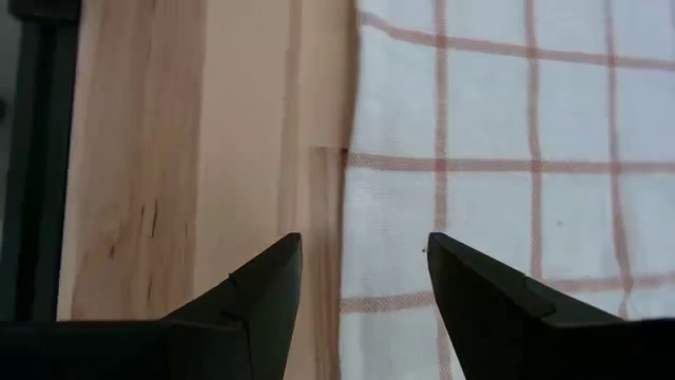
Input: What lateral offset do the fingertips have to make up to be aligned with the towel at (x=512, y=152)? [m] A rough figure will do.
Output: My estimate is 0.09 m to the right.
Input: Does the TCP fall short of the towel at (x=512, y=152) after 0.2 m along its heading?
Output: No
